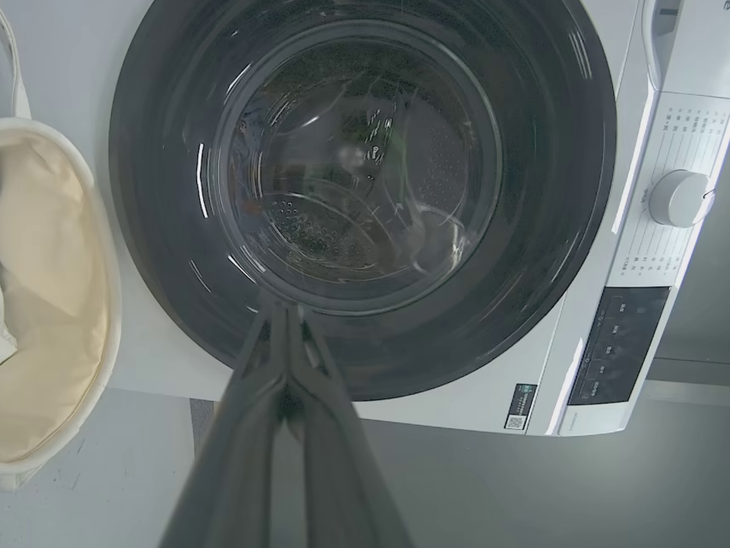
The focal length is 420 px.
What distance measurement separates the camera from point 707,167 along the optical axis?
1.649 feet

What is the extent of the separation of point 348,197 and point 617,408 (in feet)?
1.531

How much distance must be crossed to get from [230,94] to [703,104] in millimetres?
498

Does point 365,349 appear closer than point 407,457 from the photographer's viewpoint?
Yes

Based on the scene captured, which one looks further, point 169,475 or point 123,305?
point 169,475

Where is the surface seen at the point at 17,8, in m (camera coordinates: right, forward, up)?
(-0.391, 0.419, 0.306)

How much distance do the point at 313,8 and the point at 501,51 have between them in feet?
0.636

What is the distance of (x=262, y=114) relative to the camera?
0.485m

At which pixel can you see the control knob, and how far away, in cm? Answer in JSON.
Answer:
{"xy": [679, 197], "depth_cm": 49.0}

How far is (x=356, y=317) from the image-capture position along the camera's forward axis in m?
0.524

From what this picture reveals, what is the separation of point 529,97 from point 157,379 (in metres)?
0.566

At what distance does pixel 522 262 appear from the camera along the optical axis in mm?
476

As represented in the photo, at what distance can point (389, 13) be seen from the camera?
1.455 feet

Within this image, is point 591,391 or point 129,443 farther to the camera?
point 129,443

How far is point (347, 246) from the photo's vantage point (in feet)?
1.739

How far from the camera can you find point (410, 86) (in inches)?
19.09

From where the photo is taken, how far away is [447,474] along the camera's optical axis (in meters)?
1.810

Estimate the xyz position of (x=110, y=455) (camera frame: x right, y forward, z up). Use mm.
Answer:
(-626, 920, -450)
